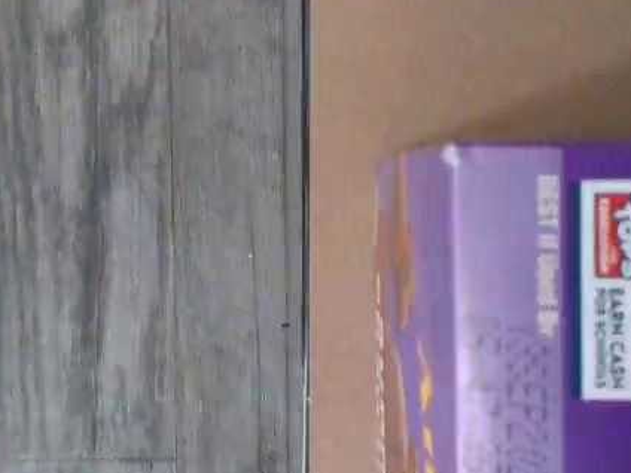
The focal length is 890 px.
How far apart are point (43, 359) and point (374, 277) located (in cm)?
16.1

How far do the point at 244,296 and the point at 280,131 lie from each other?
7.1 centimetres

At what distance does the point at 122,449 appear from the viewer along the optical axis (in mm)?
386

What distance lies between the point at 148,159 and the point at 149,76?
34 mm

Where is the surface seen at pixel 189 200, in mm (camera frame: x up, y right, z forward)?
(15, -52, 377)

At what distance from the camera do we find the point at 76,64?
1.230 ft

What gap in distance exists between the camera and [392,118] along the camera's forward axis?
0.989ft

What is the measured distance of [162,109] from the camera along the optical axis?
375 mm

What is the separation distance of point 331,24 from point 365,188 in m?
0.056

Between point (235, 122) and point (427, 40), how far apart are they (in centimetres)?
10.5

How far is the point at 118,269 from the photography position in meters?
0.381

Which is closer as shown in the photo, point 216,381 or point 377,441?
point 377,441

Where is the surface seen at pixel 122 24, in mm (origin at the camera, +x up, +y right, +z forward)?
(87, -79, 373)

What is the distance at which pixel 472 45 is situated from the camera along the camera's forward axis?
0.298 meters

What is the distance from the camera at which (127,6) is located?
14.65 inches

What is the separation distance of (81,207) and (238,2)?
107mm

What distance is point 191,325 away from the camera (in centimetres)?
38.1

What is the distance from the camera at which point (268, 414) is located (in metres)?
0.382

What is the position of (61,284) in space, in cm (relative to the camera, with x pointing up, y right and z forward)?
(-2.0, -10.6, 38.2)

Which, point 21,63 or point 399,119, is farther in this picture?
point 21,63
